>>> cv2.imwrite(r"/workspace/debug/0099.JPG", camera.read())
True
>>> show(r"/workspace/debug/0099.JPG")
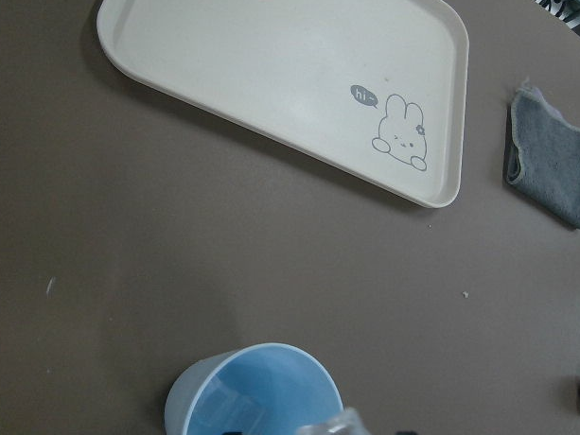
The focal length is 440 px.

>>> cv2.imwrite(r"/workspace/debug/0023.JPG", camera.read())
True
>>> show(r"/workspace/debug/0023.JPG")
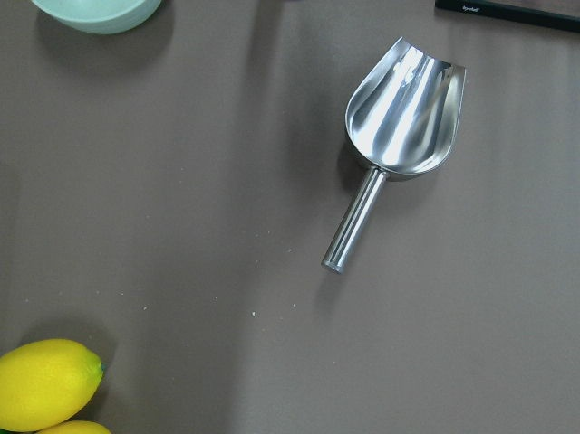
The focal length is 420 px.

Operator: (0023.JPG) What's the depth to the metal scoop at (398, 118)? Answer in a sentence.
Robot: The metal scoop at (398, 118) lies at roughly 38.0 cm from the camera.
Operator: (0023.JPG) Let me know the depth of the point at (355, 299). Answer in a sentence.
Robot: Relative to the camera, the point at (355, 299) sits at a depth of 37.9 cm.
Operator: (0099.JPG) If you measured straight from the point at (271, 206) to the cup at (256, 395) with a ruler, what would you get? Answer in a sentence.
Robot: The segment joining the point at (271, 206) and the cup at (256, 395) has a length of 12.3 cm.
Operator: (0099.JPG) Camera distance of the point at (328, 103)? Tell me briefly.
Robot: The point at (328, 103) is at a depth of 35.2 cm.
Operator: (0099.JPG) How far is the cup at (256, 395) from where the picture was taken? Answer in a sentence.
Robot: Relative to the camera, the cup at (256, 395) sits at a depth of 25.9 cm.
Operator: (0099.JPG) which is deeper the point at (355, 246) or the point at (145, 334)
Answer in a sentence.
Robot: Of the point at (355, 246) and the point at (145, 334), the one sitting further away is the point at (355, 246).
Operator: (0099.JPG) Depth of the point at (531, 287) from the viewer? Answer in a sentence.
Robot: Seen from the camera, the point at (531, 287) lies at a depth of 41.9 cm.
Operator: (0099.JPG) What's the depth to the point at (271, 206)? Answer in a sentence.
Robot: Looking through the camera, the point at (271, 206) is about 30.8 cm away.
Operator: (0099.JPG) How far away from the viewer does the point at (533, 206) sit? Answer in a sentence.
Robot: The z-distance from the camera to the point at (533, 206) is 44.9 cm.
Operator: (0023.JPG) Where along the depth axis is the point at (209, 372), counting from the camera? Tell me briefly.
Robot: The point at (209, 372) is at a depth of 36.8 cm.
